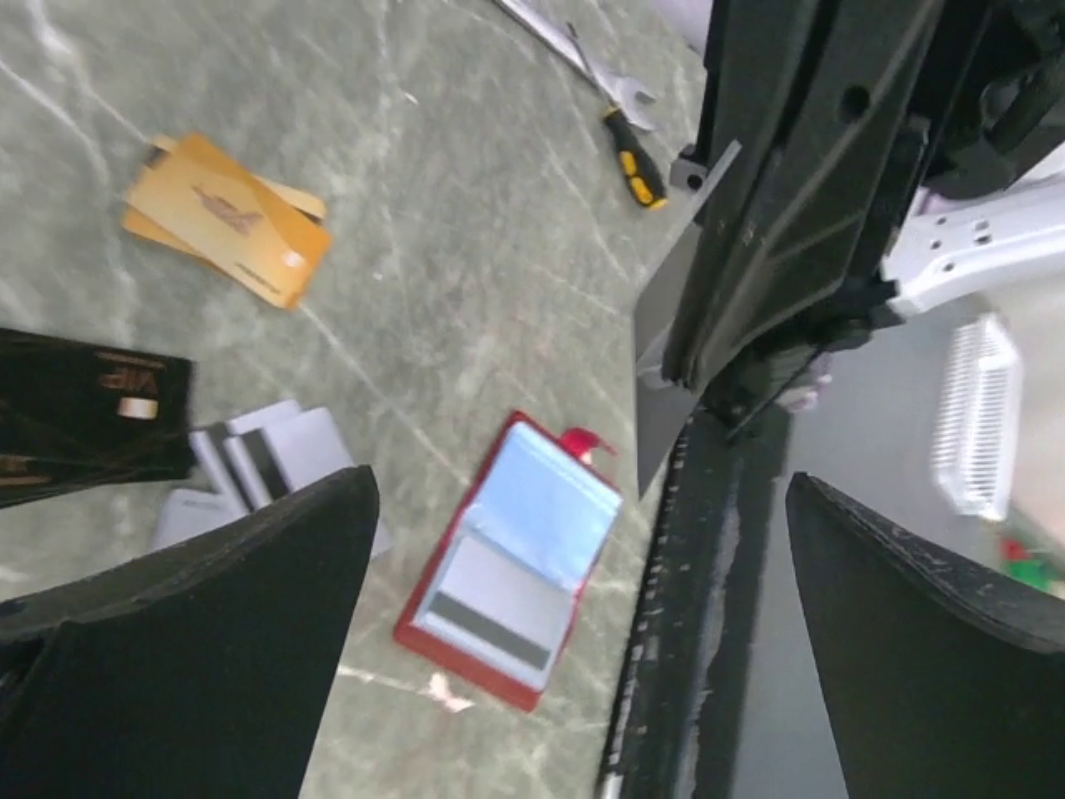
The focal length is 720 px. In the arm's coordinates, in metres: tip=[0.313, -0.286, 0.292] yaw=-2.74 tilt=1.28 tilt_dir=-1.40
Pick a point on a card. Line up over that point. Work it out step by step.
Card: at (30, 395)
Where the gripper would land: (271, 571)
Offset right in the picture ≈ -0.111 m
Offset up in the picture ≈ 0.066 m
Picture right, in the arm's axes = (cos(yaw), sin(yaw)) = (cos(-2.74), sin(-2.74)) = (-0.920, -0.391)
Picture up, in the arm's axes = (-sin(yaw), cos(yaw)) = (0.391, -0.920)
Move = offset right × picture right + offset up × picture up = -0.111 × (-0.920, -0.391) + 0.066 × (0.391, -0.920) = (0.128, -0.017) m
New position = tip + move = (0.313, -0.286) + (0.128, -0.017) = (0.441, -0.303) m
Length of the move = √(0.128² + (-0.017)²) = 0.129 m
Lined up before moving (within 0.02 m)? 0.129 ≥ 0.02, so no
